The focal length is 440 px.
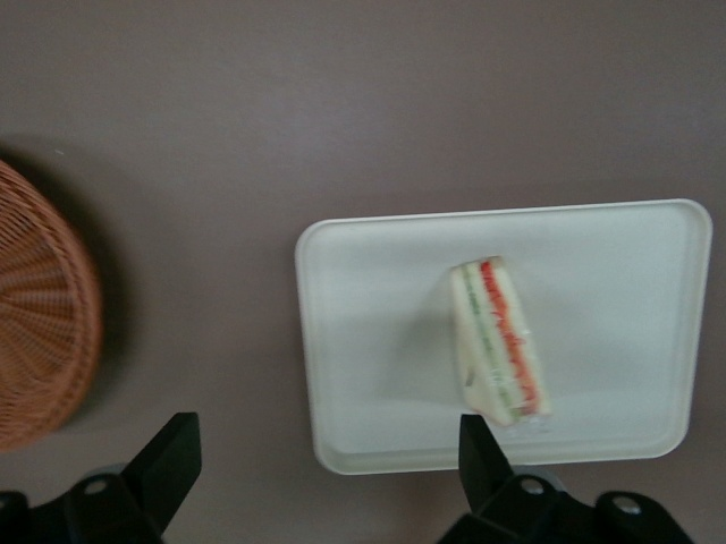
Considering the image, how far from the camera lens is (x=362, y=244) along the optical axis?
16.04 inches

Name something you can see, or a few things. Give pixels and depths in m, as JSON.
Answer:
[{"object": "tray", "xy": [376, 341], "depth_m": 0.430}, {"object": "basket", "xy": [40, 329], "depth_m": 0.414}, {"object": "sandwich", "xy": [499, 341], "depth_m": 0.367}]

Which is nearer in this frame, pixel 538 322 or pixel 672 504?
pixel 538 322

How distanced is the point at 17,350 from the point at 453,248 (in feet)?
1.400

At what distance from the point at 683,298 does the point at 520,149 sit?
21.6 cm

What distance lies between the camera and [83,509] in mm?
96

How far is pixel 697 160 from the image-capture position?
38.6 centimetres

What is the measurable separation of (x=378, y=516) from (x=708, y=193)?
45.5cm

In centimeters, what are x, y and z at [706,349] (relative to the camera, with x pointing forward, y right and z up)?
(42.9, 33.4, -7.0)

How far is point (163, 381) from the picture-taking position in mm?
442

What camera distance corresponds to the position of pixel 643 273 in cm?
41.1

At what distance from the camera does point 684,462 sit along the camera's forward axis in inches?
18.06

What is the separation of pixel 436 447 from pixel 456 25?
39.8 cm

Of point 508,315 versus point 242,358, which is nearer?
point 508,315

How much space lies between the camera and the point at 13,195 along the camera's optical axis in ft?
1.127

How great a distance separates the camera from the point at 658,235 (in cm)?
40.3

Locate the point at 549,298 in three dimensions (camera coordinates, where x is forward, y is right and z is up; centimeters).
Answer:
(41.8, 17.5, -2.0)

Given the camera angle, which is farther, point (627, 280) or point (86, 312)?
point (627, 280)
